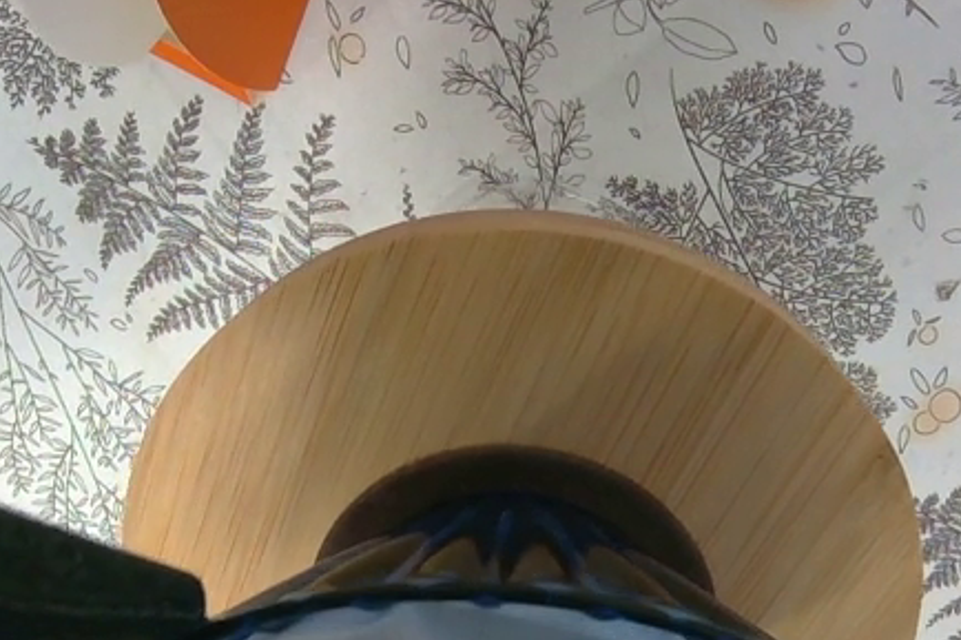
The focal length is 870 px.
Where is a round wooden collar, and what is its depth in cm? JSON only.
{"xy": [572, 335], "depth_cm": 11.1}
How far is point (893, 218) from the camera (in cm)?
24.2
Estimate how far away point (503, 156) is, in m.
0.243
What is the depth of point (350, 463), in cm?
12.2
